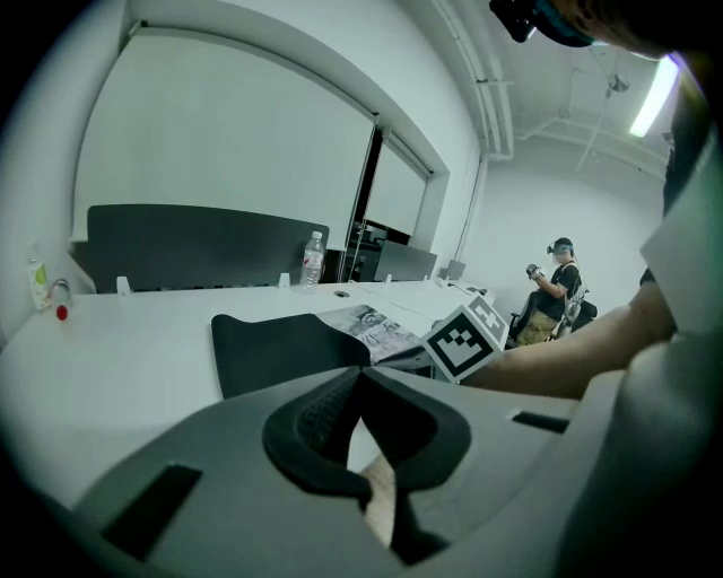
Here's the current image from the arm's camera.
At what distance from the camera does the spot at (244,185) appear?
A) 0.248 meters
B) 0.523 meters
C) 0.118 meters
B) 0.523 meters
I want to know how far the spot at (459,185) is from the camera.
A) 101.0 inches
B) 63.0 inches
B) 63.0 inches
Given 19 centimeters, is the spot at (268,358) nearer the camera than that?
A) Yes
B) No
B) No
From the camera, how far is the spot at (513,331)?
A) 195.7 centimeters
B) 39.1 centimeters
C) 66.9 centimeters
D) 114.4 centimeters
A) 195.7 centimeters
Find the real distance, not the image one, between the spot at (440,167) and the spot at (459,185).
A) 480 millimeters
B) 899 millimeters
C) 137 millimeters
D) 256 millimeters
A) 480 millimeters
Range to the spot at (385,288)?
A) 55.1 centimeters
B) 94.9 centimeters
B) 94.9 centimeters
